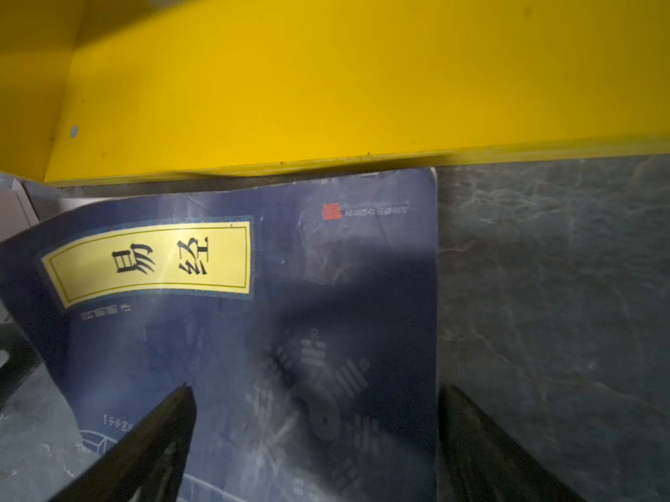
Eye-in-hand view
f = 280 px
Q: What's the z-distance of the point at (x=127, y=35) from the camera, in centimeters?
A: 18.4 centimeters.
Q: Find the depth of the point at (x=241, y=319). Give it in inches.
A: 4.7 inches.
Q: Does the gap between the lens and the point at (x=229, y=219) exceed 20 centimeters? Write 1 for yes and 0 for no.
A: 0
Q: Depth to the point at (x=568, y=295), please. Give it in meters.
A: 0.095 meters.
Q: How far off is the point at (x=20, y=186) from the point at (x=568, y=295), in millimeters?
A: 399 millimeters.
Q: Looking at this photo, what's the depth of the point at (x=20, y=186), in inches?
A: 9.4 inches.
